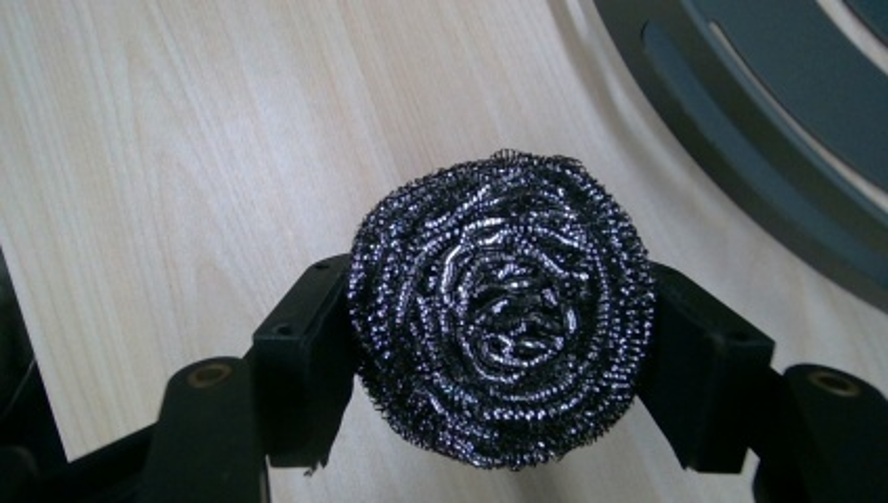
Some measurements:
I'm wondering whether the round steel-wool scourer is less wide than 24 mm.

no

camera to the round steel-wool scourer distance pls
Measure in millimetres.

63 mm

